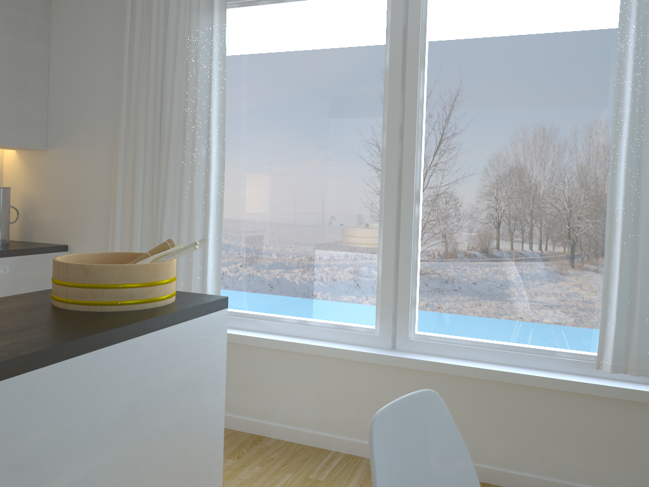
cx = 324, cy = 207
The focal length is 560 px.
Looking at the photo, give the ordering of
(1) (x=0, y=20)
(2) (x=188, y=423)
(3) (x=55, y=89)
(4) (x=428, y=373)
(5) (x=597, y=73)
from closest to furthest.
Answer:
1. (2) (x=188, y=423)
2. (5) (x=597, y=73)
3. (4) (x=428, y=373)
4. (1) (x=0, y=20)
5. (3) (x=55, y=89)

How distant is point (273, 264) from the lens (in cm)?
314

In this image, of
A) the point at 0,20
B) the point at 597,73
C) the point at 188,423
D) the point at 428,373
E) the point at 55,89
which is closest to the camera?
the point at 188,423

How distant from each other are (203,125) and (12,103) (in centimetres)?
125

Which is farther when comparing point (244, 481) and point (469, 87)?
point (469, 87)

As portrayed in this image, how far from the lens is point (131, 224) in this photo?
3.30 metres

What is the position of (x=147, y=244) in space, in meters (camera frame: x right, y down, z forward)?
(-1.02, 0.21, 3.24)

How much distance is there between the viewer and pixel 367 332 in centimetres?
292

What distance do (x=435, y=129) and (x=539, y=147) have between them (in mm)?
497

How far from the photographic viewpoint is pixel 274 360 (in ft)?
9.94

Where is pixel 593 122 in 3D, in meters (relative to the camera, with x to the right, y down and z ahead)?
(1.22, -0.39, 2.54)

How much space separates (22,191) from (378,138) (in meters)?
2.42

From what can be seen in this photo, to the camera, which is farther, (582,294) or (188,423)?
(582,294)

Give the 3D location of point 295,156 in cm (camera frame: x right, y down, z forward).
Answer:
(-16, -28, 309)

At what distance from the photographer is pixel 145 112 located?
3260mm

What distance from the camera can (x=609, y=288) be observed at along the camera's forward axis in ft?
7.86

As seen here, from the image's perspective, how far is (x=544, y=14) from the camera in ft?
8.58

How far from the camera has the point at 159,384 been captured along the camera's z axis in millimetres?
1615

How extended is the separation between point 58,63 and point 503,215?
9.44 ft

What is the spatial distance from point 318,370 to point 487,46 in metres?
1.84

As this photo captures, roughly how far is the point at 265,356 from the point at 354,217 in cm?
90

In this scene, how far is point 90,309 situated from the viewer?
1.64 metres

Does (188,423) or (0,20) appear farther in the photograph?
(0,20)
